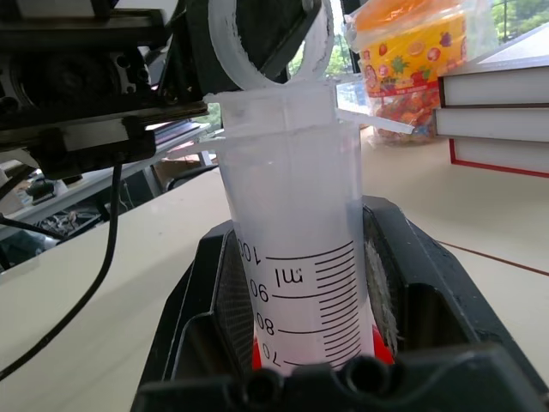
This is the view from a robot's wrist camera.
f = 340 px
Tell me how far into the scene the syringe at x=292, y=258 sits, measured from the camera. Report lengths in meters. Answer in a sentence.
In this image, the depth of the syringe at x=292, y=258 is roughly 0.081 meters.

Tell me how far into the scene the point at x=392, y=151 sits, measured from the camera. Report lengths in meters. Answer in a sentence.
In this image, the depth of the point at x=392, y=151 is roughly 0.493 meters.

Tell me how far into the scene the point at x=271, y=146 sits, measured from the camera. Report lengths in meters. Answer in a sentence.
In this image, the depth of the point at x=271, y=146 is roughly 0.074 meters.

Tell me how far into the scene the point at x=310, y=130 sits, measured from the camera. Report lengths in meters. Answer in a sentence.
In this image, the depth of the point at x=310, y=130 is roughly 0.073 meters.

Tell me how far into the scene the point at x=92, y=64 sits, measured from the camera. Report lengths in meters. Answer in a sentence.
In this image, the depth of the point at x=92, y=64 is roughly 0.126 meters.

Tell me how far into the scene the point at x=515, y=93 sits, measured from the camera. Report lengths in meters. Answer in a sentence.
In this image, the depth of the point at x=515, y=93 is roughly 0.312 meters.

